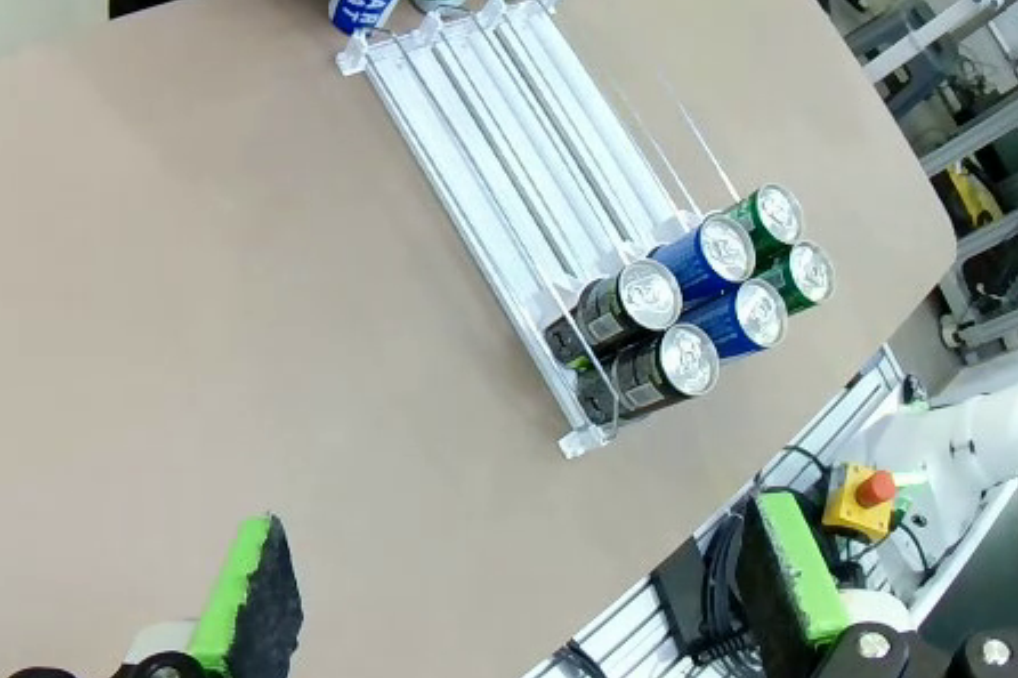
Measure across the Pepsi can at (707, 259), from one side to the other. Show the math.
True size ≈ 4.8 cm
Opposite edges: (691, 232), (726, 288)
Size in the image = √((726 − 691)² + (288 − 232)²) = 66 px
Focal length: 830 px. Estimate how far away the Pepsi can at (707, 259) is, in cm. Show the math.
Depth = focal length × true size ÷ size in the image = 830 × 4.8 ÷ 66 = 60.4 cm
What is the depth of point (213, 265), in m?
0.57
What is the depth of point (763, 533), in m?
0.12
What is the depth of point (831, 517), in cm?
86.5
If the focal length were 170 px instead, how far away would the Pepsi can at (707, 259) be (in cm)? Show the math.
Depth = focal length × true size ÷ size in the image = 170 × 4.8 ÷ 66 = 12.4 cm
